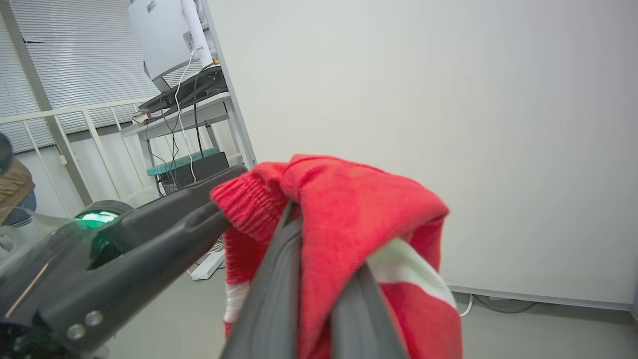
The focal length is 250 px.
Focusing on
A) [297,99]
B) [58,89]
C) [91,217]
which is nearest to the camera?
[91,217]

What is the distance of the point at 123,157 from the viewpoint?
2516mm

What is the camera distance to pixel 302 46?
633 millimetres

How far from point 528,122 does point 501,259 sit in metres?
0.334

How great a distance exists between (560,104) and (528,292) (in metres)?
0.453

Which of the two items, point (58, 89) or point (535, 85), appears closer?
point (535, 85)

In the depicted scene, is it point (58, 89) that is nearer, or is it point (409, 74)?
point (409, 74)

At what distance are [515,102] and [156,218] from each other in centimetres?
60.6

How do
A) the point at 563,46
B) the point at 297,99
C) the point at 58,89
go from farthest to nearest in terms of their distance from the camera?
the point at 58,89 > the point at 297,99 > the point at 563,46

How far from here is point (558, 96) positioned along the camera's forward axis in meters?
0.431

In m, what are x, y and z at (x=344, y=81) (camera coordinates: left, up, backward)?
(-0.069, 0.245, -0.614)

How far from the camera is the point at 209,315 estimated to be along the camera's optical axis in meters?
0.917

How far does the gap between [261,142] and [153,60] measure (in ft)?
2.854

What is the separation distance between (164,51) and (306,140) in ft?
3.119

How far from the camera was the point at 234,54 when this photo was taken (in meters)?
0.745

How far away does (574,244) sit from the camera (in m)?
0.499

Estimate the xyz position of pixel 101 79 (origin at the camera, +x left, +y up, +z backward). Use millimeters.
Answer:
(1989, 914, -2174)

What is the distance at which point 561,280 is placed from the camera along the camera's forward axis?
0.536 meters

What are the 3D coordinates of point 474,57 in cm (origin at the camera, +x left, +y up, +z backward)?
(-31.1, 24.0, -47.1)

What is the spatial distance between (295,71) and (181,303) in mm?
1043

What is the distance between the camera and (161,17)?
1083mm

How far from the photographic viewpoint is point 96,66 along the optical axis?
211.2 cm

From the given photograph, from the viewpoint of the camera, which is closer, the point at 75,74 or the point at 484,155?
the point at 484,155
